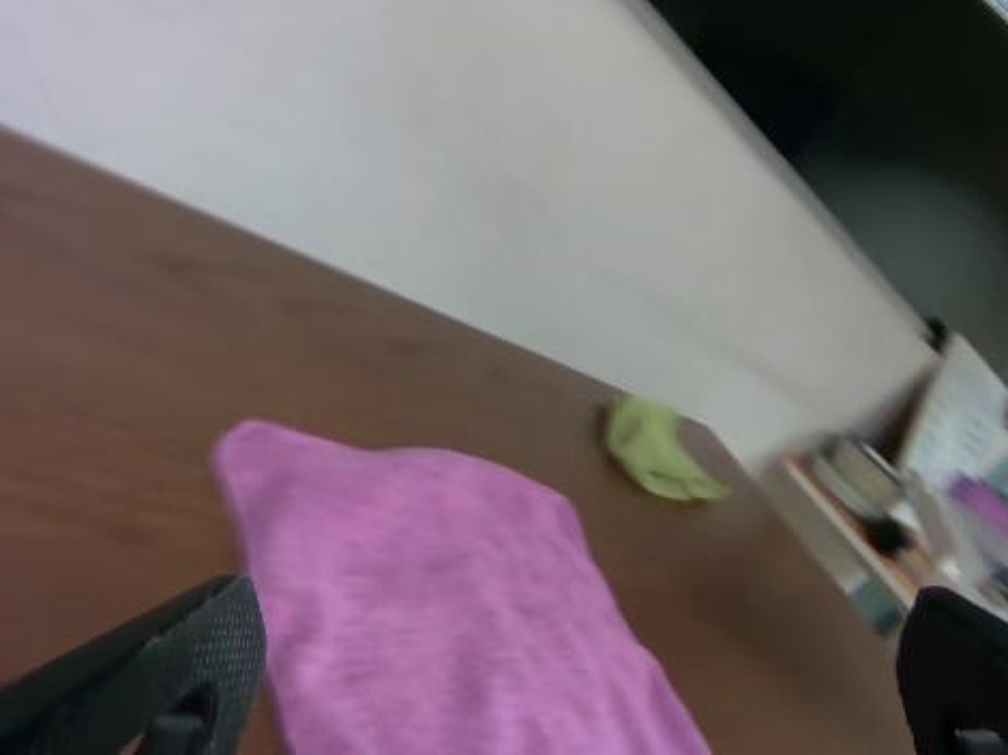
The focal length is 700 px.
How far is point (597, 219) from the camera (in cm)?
82.1
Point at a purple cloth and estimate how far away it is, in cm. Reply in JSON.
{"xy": [453, 646], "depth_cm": 37.8}
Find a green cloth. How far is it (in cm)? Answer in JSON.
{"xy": [644, 445], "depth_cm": 79.1}
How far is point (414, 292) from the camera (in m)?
0.752
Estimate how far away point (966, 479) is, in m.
1.745
